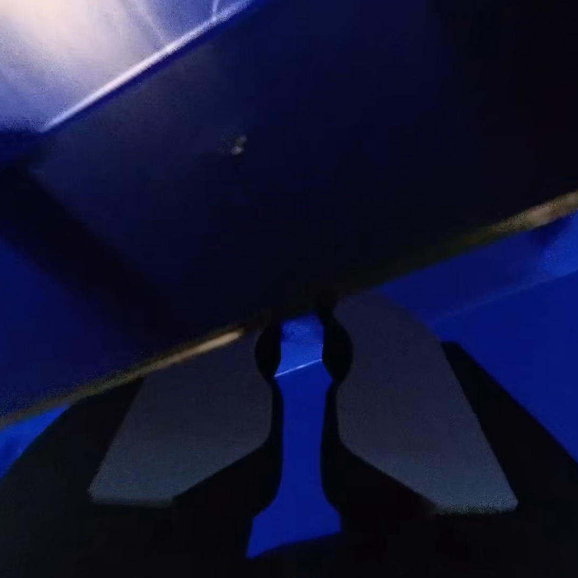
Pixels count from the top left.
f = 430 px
Q: Is pixel [103, 170] at a shallower depth than pixel [410, 305]? True or false?
A: True.
Q: please estimate depth for pixel [214, 222]
A: 1.9 in.
Q: Depth to pixel [230, 113], please.
A: 2.5 in.
Q: how far away is pixel [98, 385] from the camera in this shot
A: 1.6 in.
